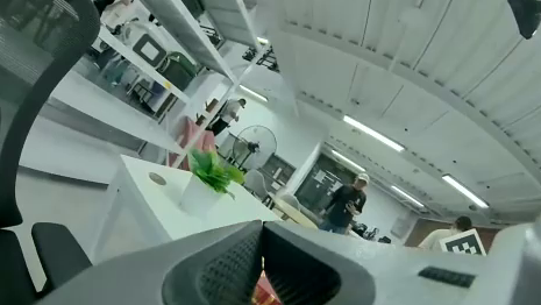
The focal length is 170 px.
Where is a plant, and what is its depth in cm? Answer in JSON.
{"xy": [205, 165], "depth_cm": 43.1}
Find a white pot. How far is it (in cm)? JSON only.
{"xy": [200, 198], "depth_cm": 41.4}
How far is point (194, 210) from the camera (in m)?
0.418
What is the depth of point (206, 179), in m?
0.415
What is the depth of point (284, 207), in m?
1.738
